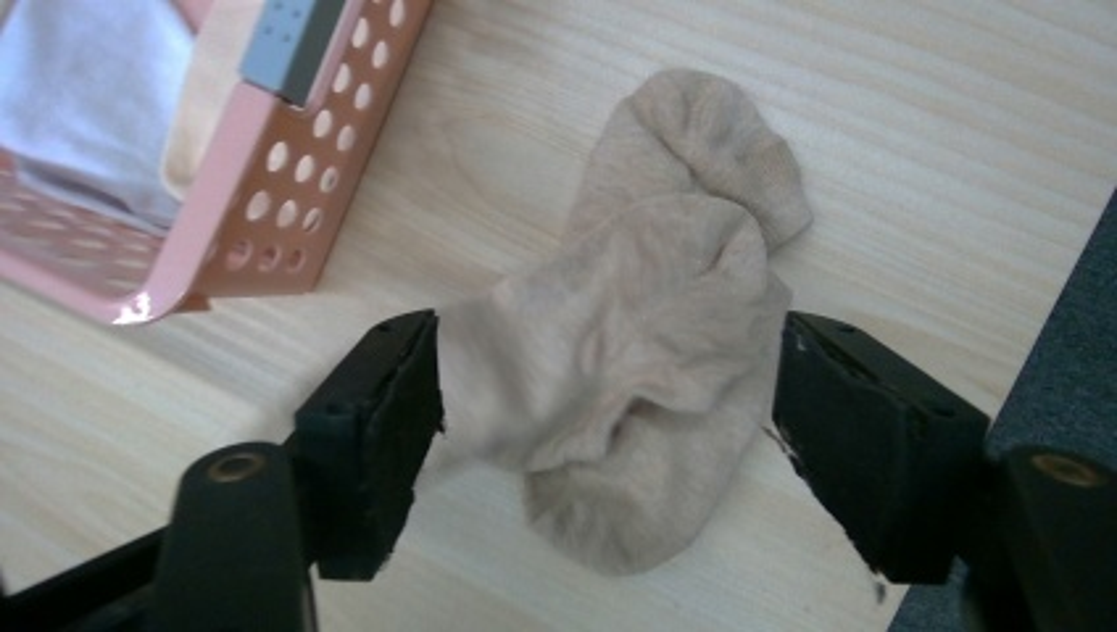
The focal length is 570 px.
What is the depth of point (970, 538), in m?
0.067
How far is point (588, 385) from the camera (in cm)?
19.7
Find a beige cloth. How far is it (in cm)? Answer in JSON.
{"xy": [609, 356], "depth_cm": 19.5}
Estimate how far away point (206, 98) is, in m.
0.208
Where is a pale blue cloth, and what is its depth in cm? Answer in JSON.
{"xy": [96, 53], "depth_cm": 20.0}
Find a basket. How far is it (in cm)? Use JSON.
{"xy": [246, 243], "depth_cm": 16.4}
